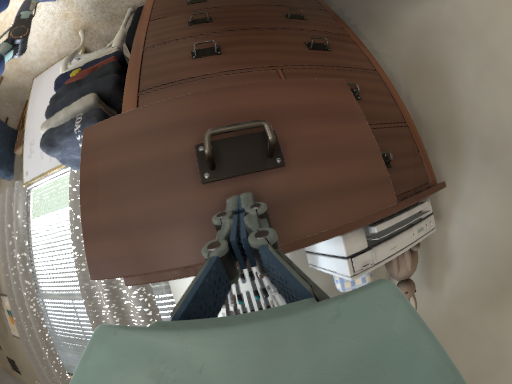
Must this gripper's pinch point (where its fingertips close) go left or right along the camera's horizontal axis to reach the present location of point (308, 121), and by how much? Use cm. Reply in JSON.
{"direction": "right", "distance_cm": 7.3}

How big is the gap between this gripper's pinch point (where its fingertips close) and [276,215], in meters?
0.04

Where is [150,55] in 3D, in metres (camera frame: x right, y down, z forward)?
(-0.328, -0.424, 0.465)

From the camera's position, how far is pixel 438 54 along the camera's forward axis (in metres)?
0.36

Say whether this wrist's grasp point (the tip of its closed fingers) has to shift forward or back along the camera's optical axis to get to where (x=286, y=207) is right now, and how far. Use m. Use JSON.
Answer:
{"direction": "forward", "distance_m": 0.029}

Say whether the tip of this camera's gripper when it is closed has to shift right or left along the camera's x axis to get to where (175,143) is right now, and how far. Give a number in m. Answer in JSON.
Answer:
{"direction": "left", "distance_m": 0.076}

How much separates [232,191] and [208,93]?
0.12 metres

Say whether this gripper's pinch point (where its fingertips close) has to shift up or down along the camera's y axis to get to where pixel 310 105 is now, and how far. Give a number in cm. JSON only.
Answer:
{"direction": "up", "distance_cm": 12.7}

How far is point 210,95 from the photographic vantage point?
0.22 meters

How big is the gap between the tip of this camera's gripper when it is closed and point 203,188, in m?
0.05

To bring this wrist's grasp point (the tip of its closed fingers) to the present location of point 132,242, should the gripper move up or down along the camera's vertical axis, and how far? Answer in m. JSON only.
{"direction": "down", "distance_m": 0.032}

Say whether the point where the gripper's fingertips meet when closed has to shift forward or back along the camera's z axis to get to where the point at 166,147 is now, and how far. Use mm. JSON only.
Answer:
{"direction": "forward", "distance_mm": 29}

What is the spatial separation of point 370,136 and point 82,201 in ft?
1.21

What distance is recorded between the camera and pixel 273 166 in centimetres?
20.2

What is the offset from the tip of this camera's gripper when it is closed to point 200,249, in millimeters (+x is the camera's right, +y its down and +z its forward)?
(-42, 35, 11)

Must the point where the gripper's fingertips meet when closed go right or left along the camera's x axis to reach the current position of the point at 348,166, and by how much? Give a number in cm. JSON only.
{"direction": "right", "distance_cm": 11.8}

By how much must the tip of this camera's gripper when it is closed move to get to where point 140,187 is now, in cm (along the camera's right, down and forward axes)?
(-10.9, -2.4, 1.7)

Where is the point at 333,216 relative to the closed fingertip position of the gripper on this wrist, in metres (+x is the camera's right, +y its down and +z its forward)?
(0.092, 0.007, 0.032)

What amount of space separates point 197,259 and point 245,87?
0.20m

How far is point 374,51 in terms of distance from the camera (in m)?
0.64
